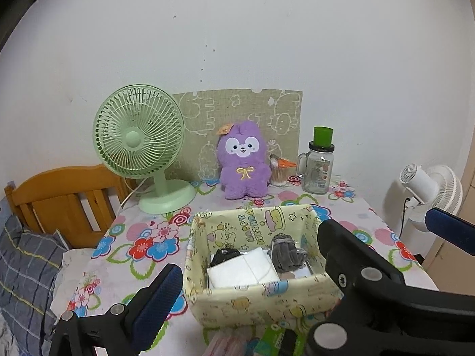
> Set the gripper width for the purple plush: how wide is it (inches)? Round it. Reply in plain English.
Around 5 in, I'd say.
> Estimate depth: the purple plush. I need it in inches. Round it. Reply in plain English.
The camera is 21 in from the purple plush.
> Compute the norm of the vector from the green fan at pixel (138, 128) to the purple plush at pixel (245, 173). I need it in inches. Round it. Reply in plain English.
About 11 in apart.
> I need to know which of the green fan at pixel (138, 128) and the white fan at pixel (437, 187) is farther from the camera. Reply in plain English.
The white fan is more distant.
